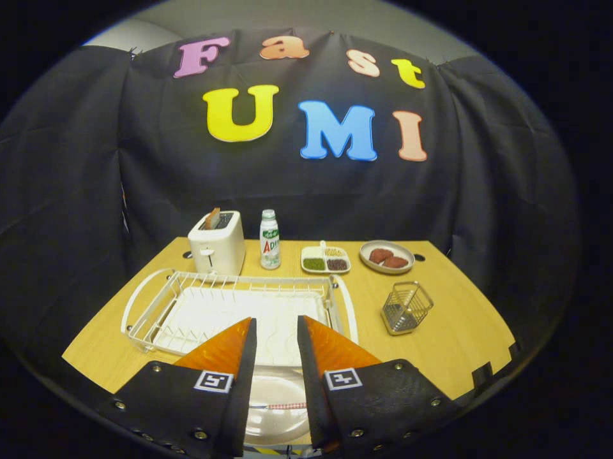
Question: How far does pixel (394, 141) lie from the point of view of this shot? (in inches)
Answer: about 34.5 inches

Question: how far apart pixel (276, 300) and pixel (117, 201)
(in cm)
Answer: about 89.1 centimetres

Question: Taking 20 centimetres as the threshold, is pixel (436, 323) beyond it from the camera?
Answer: yes

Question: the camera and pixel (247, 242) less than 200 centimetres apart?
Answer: yes

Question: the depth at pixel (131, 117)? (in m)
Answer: about 0.580 metres

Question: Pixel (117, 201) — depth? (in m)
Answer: about 0.667 metres

